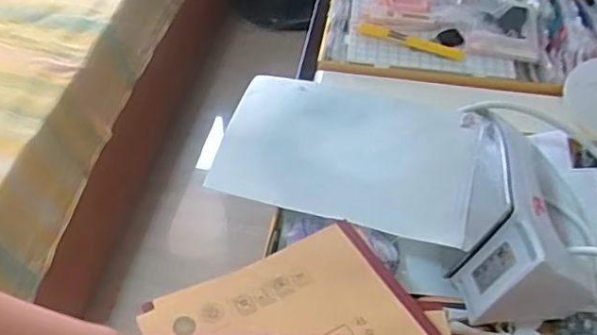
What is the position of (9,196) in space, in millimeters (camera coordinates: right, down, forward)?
(-514, 52, 1084)

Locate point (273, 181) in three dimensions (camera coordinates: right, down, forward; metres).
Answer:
(-0.023, 0.013, 0.572)

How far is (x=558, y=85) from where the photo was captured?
0.769 metres

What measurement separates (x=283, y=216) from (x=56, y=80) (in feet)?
2.930

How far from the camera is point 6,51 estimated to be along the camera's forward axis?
4.399ft

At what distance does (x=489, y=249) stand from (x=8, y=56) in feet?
3.893

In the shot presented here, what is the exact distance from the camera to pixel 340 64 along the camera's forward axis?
799mm

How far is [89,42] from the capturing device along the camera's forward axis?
1377 mm

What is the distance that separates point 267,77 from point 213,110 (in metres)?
1.433

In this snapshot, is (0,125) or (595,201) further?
(0,125)

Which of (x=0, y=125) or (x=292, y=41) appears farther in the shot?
(x=292, y=41)

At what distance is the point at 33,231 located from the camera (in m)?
1.085

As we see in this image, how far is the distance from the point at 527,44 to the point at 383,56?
18.6 centimetres

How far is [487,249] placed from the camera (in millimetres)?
498

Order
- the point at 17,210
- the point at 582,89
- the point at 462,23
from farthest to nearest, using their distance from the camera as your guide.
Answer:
1. the point at 17,210
2. the point at 462,23
3. the point at 582,89

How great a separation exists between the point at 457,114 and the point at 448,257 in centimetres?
15.0

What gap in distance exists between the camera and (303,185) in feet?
1.864

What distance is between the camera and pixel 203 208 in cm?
182.5

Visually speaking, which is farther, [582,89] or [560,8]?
[560,8]

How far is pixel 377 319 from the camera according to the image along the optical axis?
45.7 centimetres

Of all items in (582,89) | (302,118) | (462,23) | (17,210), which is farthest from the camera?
(17,210)

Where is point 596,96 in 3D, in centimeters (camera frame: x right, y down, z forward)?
(34.6, -8.2, 73.4)

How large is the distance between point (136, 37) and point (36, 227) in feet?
2.197
